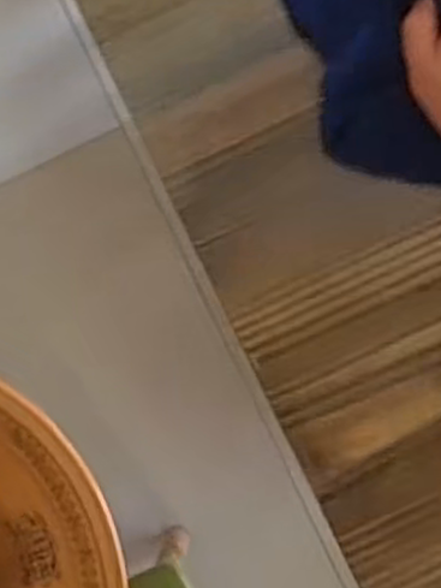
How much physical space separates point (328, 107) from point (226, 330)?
0.14 metres

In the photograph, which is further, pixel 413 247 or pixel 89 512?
pixel 413 247

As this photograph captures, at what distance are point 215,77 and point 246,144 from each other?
43 mm

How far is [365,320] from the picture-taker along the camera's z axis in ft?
1.77

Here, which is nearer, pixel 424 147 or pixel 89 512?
pixel 89 512

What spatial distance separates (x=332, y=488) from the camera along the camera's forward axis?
20.94 inches

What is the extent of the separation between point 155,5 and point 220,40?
0.04 metres

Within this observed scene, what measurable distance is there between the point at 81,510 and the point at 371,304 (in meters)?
0.24

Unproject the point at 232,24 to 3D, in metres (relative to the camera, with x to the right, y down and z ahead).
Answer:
(0.007, -0.156, 0.550)

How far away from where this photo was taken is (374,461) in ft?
1.75

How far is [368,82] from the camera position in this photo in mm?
533

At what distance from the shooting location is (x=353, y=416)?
537mm

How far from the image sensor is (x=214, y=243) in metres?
0.55

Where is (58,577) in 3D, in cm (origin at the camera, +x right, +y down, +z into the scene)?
(-6.6, 11.6, 37.4)

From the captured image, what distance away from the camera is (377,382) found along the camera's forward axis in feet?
1.76

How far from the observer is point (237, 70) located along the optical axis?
550mm

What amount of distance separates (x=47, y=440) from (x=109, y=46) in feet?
0.90

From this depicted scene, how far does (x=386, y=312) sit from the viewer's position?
0.54m

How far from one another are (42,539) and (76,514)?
0.100 ft

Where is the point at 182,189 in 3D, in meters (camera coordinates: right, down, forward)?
(-0.023, -0.061, 0.547)
